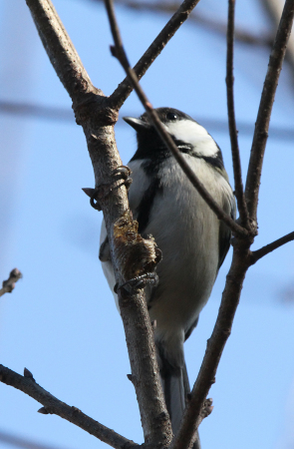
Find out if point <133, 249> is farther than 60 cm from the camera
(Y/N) N.
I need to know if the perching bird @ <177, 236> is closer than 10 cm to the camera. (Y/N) N.
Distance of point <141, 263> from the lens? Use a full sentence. The depth of point <141, 263> is 23.9 cm.
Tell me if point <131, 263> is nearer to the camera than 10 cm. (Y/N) N.
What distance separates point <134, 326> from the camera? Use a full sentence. The camera is separated from point <134, 326> by 23.1 cm.
